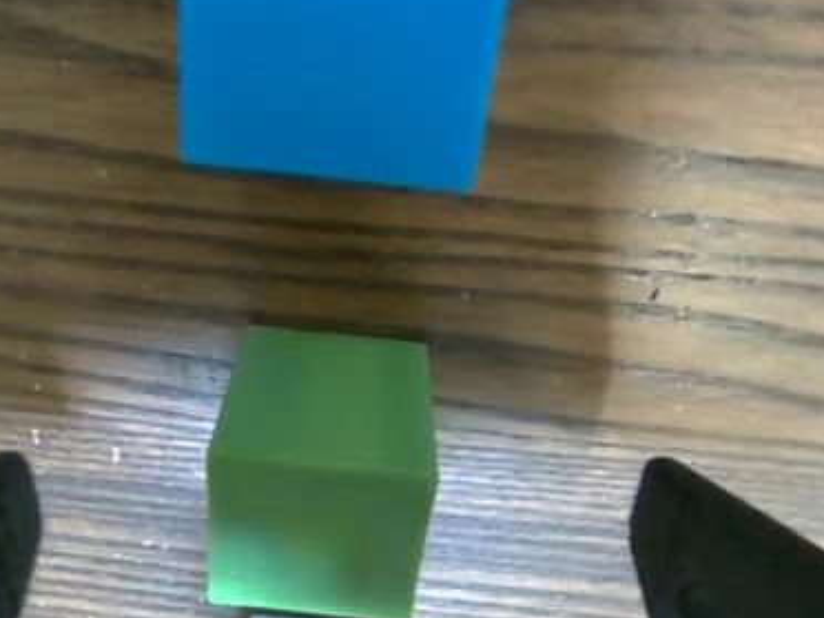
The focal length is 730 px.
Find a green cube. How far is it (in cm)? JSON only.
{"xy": [317, 501], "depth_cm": 8.2}
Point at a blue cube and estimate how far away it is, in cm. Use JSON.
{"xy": [348, 9], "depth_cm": 6.2}
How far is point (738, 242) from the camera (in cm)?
9.4
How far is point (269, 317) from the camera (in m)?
0.10
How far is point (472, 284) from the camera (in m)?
0.10
